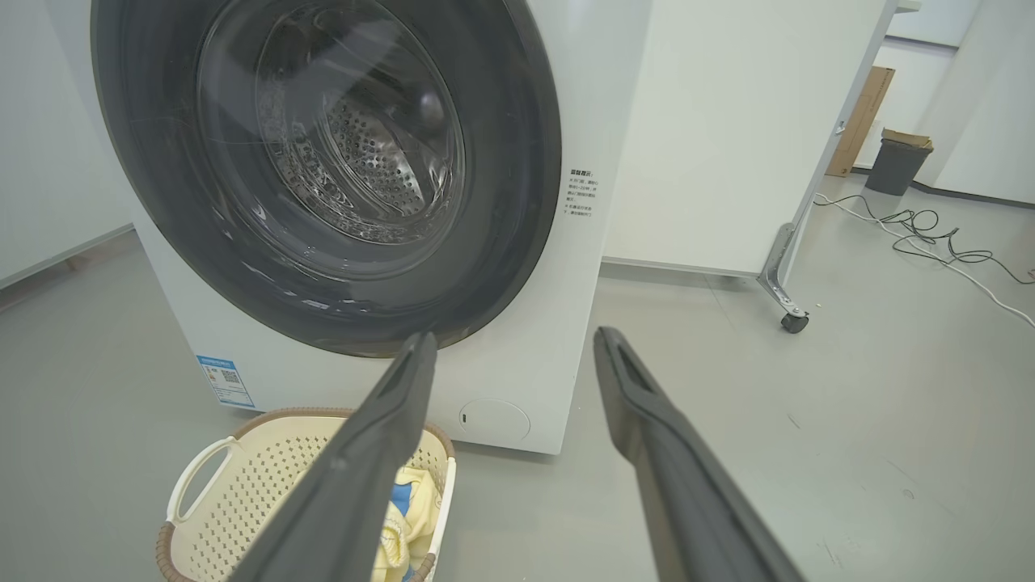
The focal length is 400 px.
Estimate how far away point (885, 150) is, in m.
2.29
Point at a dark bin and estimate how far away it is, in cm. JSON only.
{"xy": [896, 165], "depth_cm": 226.1}
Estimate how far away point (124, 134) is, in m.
0.40
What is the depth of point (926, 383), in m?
0.87
